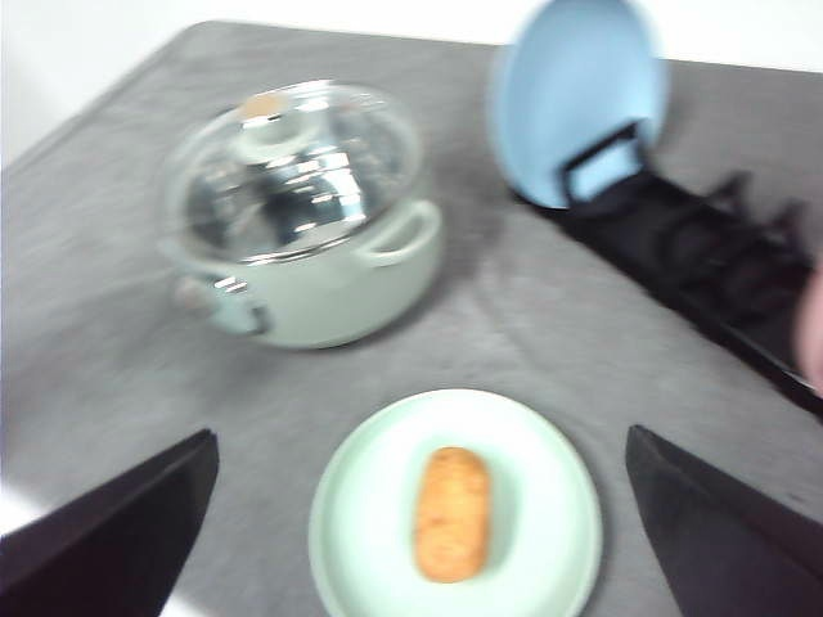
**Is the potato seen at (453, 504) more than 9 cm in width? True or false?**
False

